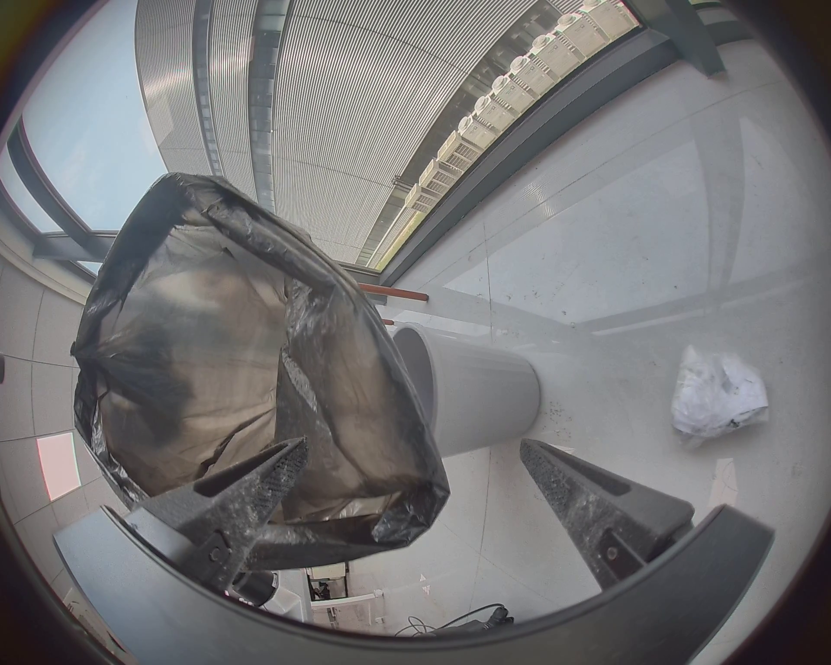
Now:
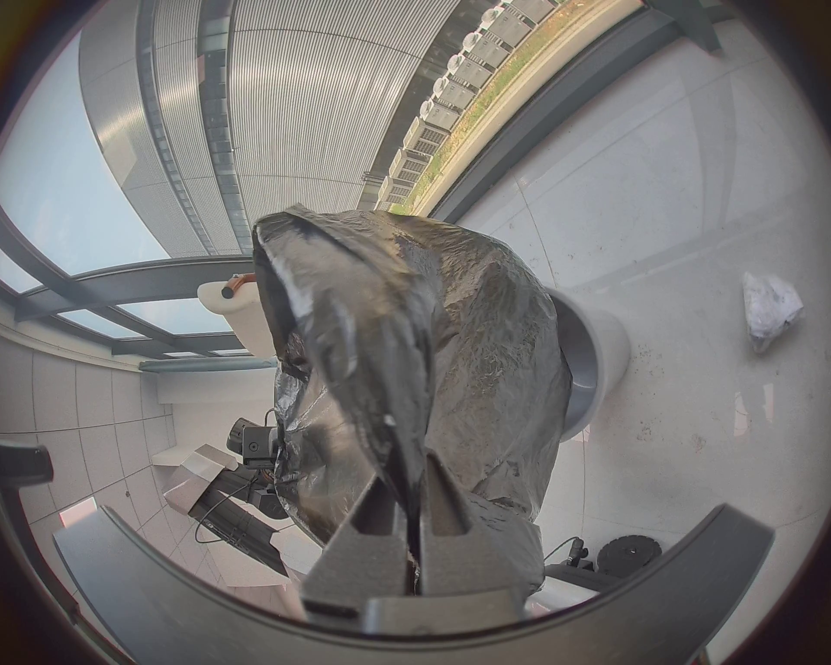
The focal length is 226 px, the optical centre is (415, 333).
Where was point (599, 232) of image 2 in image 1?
[537, 276]
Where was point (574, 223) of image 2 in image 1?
[518, 265]
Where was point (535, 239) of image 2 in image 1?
[485, 276]
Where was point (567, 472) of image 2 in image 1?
[472, 507]
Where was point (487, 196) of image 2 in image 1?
[460, 228]
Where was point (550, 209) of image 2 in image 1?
[502, 248]
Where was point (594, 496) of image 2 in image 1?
[489, 539]
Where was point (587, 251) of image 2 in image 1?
[523, 294]
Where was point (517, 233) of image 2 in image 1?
[474, 268]
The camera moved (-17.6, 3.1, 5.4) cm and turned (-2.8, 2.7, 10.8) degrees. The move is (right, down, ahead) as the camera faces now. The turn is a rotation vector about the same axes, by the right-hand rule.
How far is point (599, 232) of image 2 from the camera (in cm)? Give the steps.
Same point in image 1: (537, 276)
Lens distortion: too large to triangulate
Depth ≈ 34.8 cm
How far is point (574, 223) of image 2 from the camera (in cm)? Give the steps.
Same point in image 1: (518, 265)
Lens distortion: too large to triangulate
Depth ≈ 39.5 cm
